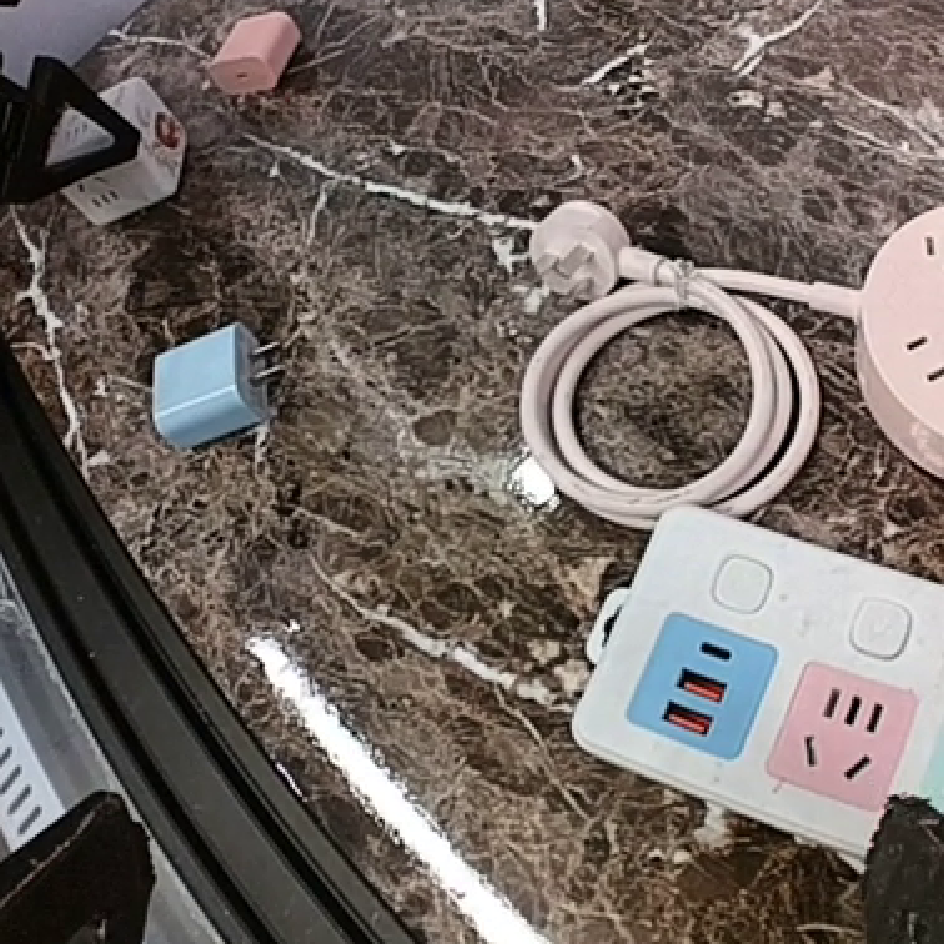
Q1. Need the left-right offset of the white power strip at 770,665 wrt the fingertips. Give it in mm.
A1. Approximately 71 mm to the right.

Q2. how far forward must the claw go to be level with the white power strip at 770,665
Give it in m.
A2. About 0.109 m, forward only.

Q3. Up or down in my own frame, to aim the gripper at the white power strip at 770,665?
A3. Move the gripper down.

